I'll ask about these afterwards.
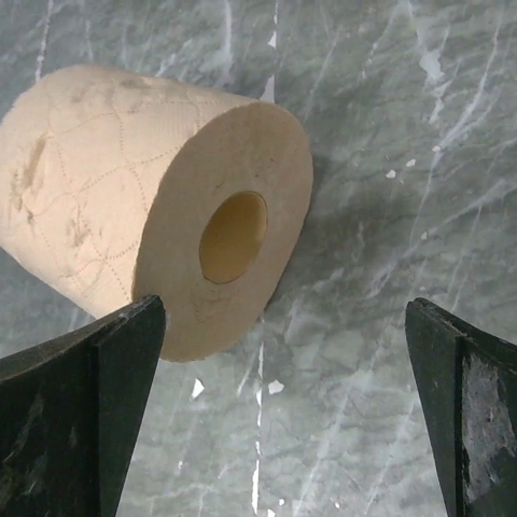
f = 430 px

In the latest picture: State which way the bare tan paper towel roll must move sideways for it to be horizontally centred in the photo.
right

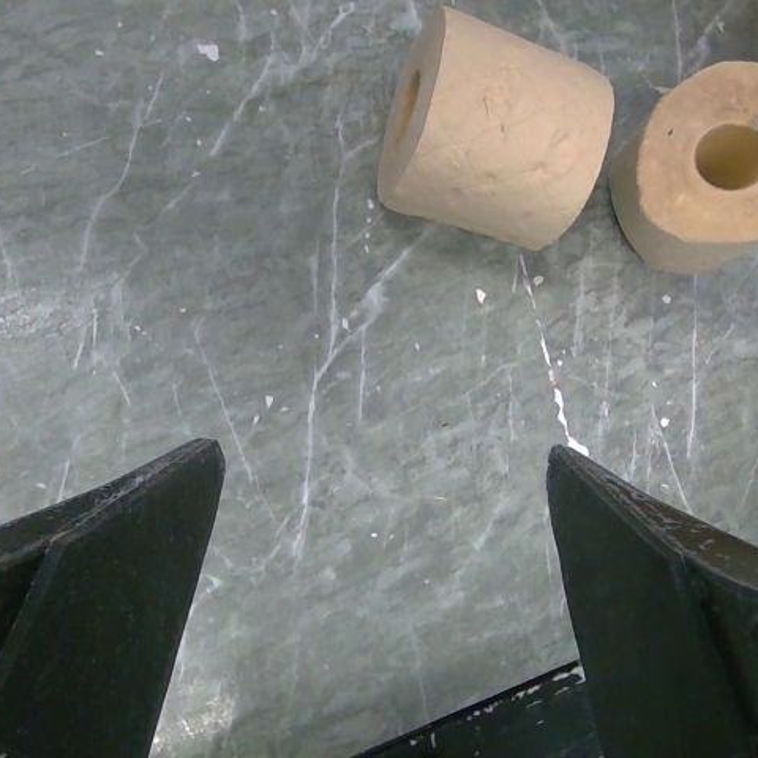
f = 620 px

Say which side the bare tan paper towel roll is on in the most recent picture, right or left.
right

